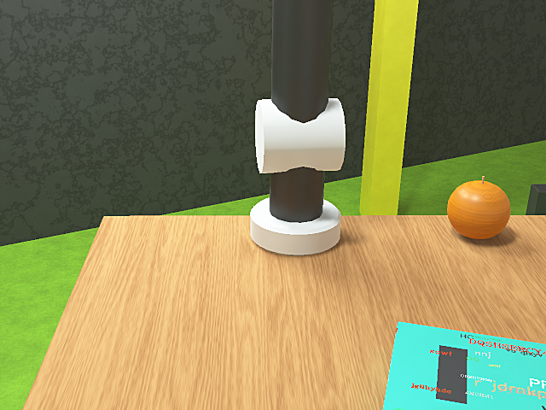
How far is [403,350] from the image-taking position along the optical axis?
615 millimetres

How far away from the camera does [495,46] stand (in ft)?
12.10

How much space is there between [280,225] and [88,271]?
8.98 inches

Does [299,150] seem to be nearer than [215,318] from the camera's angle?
No

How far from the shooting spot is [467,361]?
0.60 metres

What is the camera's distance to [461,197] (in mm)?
861

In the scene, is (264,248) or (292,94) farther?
(264,248)

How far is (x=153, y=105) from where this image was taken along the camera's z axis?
9.542 feet

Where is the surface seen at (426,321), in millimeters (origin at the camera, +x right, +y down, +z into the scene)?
(157, 119, 715)

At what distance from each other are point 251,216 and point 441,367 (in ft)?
1.12

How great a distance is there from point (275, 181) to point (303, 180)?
3.7 cm

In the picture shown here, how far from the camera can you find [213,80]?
2996 mm

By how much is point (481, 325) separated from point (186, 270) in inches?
12.94

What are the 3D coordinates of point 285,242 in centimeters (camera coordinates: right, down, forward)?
(1.5, 4.4, 82.7)

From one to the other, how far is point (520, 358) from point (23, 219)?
2.54 m

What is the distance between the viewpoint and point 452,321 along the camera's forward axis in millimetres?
716

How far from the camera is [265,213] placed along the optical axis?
0.86 metres

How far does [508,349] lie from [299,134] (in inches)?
12.67

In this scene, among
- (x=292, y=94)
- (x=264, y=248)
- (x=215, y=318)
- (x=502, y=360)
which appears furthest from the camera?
(x=264, y=248)

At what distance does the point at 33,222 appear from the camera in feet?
9.37

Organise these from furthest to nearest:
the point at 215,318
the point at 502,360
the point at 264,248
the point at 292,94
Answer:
the point at 264,248 > the point at 292,94 > the point at 215,318 > the point at 502,360

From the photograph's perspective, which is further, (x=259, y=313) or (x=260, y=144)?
(x=260, y=144)

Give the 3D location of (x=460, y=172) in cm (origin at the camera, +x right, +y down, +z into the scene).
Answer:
(98.1, -16.8, 365.2)
